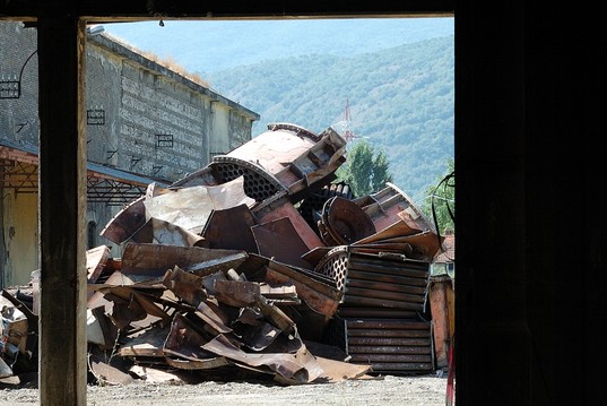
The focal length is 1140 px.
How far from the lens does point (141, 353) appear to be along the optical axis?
641 inches

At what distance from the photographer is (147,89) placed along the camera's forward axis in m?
38.1

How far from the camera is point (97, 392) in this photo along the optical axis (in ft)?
49.9

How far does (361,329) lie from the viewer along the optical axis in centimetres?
1781

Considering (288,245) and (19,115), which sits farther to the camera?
(19,115)

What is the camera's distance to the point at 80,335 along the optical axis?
11678 mm

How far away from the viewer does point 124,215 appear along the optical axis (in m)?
20.1

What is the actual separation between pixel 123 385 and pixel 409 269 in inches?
196

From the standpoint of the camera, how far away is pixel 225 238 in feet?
61.1

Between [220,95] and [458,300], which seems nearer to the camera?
[458,300]

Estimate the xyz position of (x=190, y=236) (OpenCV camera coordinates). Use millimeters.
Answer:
(-1784, 540, 18250)

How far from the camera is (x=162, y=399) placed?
48.6 feet

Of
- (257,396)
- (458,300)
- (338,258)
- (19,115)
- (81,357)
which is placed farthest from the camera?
(19,115)

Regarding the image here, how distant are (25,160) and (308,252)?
439 inches

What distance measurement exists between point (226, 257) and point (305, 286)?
1.29 m

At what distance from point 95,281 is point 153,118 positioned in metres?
21.7

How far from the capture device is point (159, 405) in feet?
47.1

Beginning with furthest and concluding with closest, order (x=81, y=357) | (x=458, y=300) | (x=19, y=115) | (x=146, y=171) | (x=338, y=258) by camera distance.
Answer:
(x=146, y=171), (x=19, y=115), (x=338, y=258), (x=81, y=357), (x=458, y=300)

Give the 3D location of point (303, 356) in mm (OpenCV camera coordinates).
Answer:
(-1, 2243, 16651)

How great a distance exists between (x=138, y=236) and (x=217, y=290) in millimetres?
2466

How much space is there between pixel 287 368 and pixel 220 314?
1274 mm

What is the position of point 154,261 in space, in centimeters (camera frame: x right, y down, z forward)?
(-225, 89, 1745)

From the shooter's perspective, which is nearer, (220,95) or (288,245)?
(288,245)
